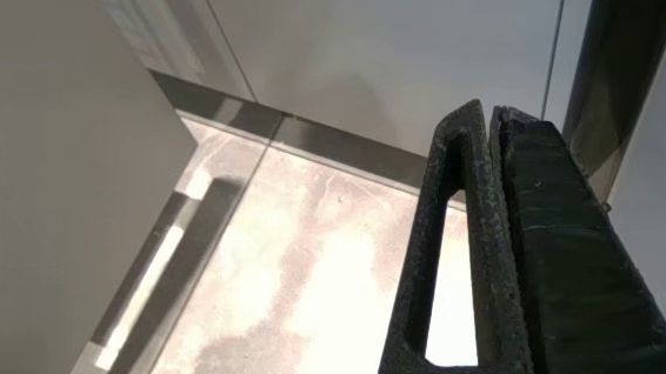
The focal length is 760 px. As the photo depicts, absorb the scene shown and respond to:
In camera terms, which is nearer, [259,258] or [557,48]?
[557,48]

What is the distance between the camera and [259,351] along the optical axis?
0.863 meters

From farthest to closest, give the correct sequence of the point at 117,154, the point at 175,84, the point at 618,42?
the point at 175,84, the point at 117,154, the point at 618,42

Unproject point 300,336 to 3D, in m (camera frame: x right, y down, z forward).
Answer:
(-0.037, 0.167, 0.861)

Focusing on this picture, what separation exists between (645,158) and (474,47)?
0.171 meters

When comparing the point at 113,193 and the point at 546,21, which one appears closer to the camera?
the point at 546,21

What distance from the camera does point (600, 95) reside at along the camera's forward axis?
1.793 ft

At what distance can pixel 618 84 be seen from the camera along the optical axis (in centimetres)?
48.1

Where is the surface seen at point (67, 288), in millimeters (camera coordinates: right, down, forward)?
(-263, 100, 792)

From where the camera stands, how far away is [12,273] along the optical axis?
2.323 ft

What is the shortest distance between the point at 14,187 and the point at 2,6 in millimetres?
161

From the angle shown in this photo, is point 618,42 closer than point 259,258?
Yes

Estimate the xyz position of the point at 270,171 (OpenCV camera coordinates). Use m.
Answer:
(-0.078, -0.021, 0.947)

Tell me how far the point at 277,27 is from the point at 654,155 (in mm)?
365

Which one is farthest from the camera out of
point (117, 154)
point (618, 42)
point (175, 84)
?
point (175, 84)

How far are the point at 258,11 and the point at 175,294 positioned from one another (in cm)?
37.8

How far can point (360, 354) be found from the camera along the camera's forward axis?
84.4 cm

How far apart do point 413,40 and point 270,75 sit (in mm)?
219

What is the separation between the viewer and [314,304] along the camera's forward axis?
34.42 inches

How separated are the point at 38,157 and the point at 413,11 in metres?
0.344

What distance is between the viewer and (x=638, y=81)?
1.385ft

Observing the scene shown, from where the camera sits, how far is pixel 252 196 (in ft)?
3.078

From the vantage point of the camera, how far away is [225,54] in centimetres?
78.7
